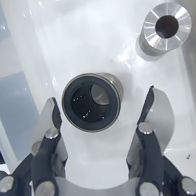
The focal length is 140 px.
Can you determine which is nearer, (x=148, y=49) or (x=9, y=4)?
(x=148, y=49)

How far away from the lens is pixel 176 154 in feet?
0.570

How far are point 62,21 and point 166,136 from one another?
178 millimetres

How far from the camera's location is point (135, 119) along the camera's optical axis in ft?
0.590

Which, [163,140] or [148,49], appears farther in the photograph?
[148,49]

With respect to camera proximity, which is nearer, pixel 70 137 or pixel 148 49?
pixel 148 49

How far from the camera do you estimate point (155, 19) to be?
0.108m

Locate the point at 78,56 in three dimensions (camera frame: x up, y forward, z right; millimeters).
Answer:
(54, 181, -27)

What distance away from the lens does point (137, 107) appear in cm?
17.6

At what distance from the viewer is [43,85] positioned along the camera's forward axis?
200 mm

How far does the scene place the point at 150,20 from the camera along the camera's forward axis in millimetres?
110

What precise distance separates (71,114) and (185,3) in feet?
0.516

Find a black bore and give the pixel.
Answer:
[92, 101]

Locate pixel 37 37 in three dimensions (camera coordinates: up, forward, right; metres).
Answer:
(0.082, 0.188, -0.083)

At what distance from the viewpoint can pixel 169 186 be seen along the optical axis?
0.229 feet

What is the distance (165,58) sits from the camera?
6.19 inches

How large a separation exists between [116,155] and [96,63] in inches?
5.19

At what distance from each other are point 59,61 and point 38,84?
0.155ft
